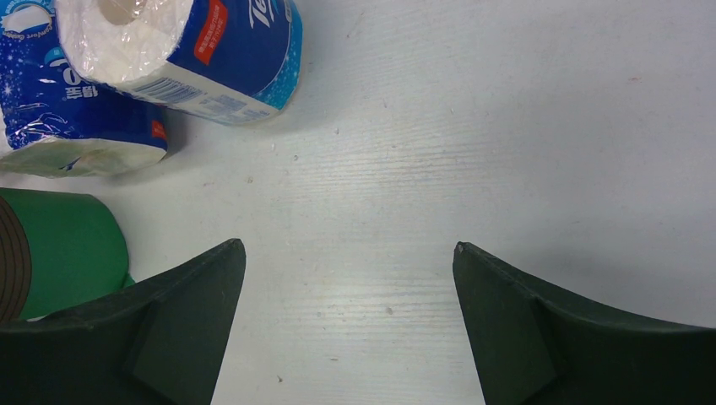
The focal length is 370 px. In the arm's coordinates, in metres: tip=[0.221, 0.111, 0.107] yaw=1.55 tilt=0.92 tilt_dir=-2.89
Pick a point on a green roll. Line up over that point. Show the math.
Green roll: at (63, 246)
Spot straight below the gripper: (403, 228)
Offset right in the image ≈ -0.255 m
Offset up in the image ≈ -0.016 m
Image right, in the arm's axes = (cos(yaw), sin(yaw)) = (cos(1.55), sin(1.55)) = (0.021, 1.000)
Image up, in the arm's axes = (-sin(yaw), cos(yaw)) = (-1.000, 0.021)
Move = offset right · image right + offset up · image up = -0.255 · (0.021, 1.000) + (-0.016) · (-1.000, 0.021) = (0.011, -0.255) m
New position = tip + move = (0.221, 0.111) + (0.011, -0.255) = (0.232, -0.144) m
Length of the move = √(0.011² + (-0.255)²) = 0.255 m
Lined up before the move (within 0.02 m)? 0.255 ≥ 0.02, so no
